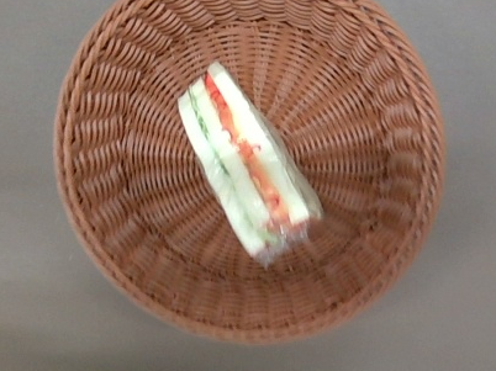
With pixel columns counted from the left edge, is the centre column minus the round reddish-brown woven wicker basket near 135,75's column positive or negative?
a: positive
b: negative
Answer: a
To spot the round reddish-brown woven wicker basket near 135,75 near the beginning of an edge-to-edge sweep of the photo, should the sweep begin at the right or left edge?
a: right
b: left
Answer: b
